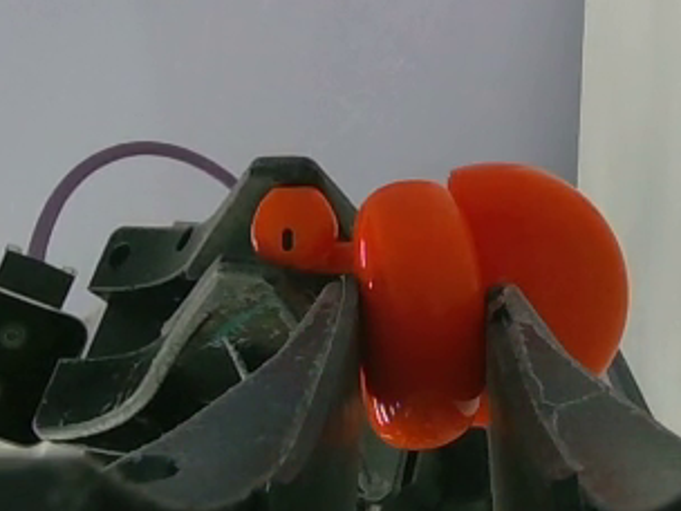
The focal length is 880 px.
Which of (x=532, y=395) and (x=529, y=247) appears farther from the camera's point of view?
(x=529, y=247)

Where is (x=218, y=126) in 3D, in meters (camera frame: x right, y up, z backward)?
(-0.108, 0.117, -0.800)

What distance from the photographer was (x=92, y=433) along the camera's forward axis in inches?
8.75

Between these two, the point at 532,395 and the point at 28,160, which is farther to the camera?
the point at 28,160

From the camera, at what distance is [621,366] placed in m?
0.593

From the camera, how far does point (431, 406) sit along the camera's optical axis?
13.5cm

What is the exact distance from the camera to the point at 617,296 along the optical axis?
0.154m

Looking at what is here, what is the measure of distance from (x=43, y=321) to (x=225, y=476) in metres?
0.225

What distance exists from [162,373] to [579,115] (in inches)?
25.58

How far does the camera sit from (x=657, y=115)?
51.1 cm

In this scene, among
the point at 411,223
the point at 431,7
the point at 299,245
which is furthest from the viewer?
the point at 431,7

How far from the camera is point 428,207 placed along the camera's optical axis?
139 millimetres

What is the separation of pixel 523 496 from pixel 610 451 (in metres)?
0.021

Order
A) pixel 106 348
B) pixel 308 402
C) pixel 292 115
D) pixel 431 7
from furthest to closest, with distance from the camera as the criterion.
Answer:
pixel 292 115 > pixel 431 7 > pixel 106 348 > pixel 308 402

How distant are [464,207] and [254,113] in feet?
2.169

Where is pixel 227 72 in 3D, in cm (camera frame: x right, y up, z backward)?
(-9.8, 16.1, -77.8)

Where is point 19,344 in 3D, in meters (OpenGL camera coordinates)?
(-0.096, -0.026, -0.277)

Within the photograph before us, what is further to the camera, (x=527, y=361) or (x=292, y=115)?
(x=292, y=115)

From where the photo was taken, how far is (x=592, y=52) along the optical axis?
0.668 metres

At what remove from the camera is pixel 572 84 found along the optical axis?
2.511ft

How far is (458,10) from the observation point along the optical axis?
2.438ft

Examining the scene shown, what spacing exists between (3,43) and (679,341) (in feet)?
2.001

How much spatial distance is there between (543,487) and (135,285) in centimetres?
17.9
